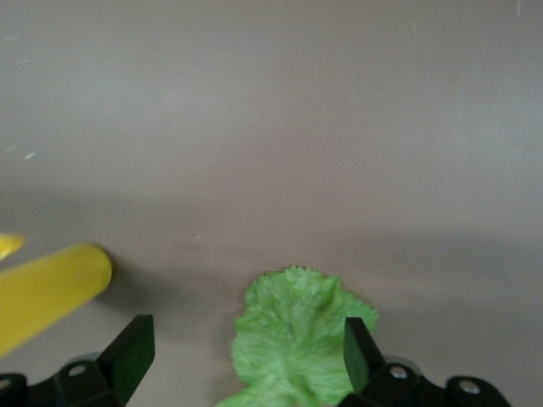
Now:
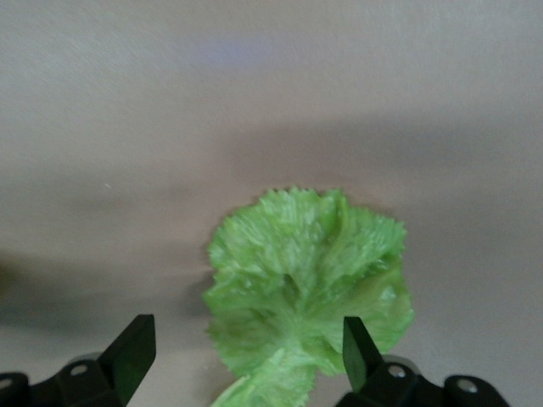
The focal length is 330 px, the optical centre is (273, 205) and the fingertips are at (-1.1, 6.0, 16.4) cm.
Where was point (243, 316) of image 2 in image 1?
[255, 343]
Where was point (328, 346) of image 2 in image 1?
[307, 385]
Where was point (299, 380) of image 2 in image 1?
[281, 405]
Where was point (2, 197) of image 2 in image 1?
[137, 228]
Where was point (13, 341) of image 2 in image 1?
[108, 317]
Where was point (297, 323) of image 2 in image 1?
[289, 361]
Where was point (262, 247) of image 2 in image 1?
[279, 300]
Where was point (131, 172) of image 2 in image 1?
[213, 233]
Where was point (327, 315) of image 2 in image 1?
[310, 361]
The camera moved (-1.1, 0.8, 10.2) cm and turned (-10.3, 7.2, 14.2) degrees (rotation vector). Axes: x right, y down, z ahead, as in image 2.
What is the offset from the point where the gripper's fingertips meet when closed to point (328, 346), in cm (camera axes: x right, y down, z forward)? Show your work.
Match in image 1: (307, 385)
Lens distortion: small
Without the rotation = (307, 385) rotated by (10.3, -7.2, -14.2) degrees = (297, 306)
Parallax in y = 306 - 346 = -40 px
Pixels from centre = 306 - 205 = 101 px
Depth = (focal length · move down - pixels from centre · move ahead) / parallax = (330 · 0.8 - 101 · 10.2) / (-40) = (264 - 1030.2) / (-40) = -766.2 / (-40) = 19.2 cm
Right of the camera = (x - centre x) · depth / focal length = (328 - 273) · 19.2 / 330 = 3.2 cm
Down from the camera = (y - centre y) · depth / focal length = (346 - 205) · 19.2 / 330 = 8.2 cm
Offset = (right, down, depth) - fingertips = (3.2, 8.2, 19.2) - (-1.1, 6.0, 16.4) = (4.3, 2.2, 2.8) cm
Is that point where the fingertips would close? no
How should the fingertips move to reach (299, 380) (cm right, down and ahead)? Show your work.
Match in image 1: (281, 405)
Lens distortion: small
Without the rotation = (281, 405) rotated by (10.3, -7.2, -14.2) degrees = (279, 329)
Parallax in y = 329 - 380 = -51 px
Pixels from centre = 329 - 205 = 124 px
Depth = (focal length · move down - pixels from centre · move ahead) / parallax = (330 · 0.8 - 124 · 10.2) / (-51) = (264 - 1264.8) / (-51) = -1000.8 / (-51) = 19.6 cm
Right of the camera ≈ 1.6 cm
Down from the camera ≈ 10.6 cm
Offset = (right, down, depth) - fingertips = (1.6, 10.6, 19.6) - (-1.1, 6.0, 16.4) = (2.7, 4.6, 3.2) cm
Is that point where the fingertips would close? no
